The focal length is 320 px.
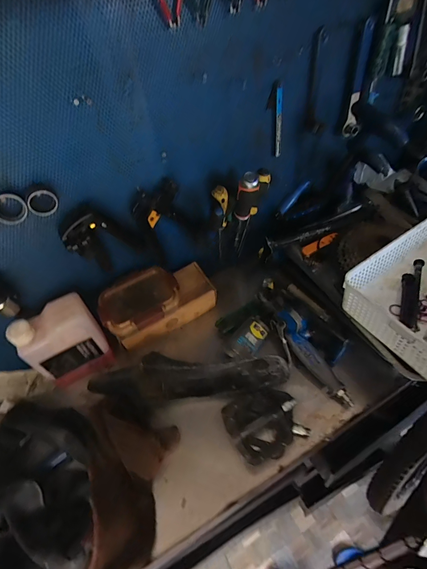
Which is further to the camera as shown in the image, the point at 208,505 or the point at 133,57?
the point at 208,505

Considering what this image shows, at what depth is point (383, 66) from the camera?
1.914 feet

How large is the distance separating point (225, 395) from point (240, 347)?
0.095 metres

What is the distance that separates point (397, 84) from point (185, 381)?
2.387ft

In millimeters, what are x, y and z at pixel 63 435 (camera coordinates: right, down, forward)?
(-240, 243, 517)

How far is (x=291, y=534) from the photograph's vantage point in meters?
1.101

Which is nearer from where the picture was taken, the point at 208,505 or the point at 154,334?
the point at 208,505

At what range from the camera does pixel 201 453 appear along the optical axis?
0.553m

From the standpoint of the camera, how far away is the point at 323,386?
593 mm

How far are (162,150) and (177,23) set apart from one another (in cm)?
15.8

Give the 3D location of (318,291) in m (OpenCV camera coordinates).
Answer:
(0.222, 0.015, 0.680)

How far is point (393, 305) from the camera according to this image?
0.584 meters

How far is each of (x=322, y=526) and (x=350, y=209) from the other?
1.074m

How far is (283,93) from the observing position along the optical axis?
1.841 feet

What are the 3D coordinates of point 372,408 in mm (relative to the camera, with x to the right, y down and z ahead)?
(275, 215, 559)

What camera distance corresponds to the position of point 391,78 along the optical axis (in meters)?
0.627

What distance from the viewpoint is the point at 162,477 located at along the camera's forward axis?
52.8 centimetres

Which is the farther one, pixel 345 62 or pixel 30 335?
pixel 345 62

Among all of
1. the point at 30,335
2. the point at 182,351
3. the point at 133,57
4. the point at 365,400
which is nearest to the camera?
the point at 133,57

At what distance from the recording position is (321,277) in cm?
67.8

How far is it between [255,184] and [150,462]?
0.478 meters

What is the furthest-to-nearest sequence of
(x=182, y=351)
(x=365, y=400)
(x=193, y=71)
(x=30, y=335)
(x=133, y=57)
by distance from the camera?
1. (x=182, y=351)
2. (x=365, y=400)
3. (x=30, y=335)
4. (x=193, y=71)
5. (x=133, y=57)

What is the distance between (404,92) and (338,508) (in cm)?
127.3
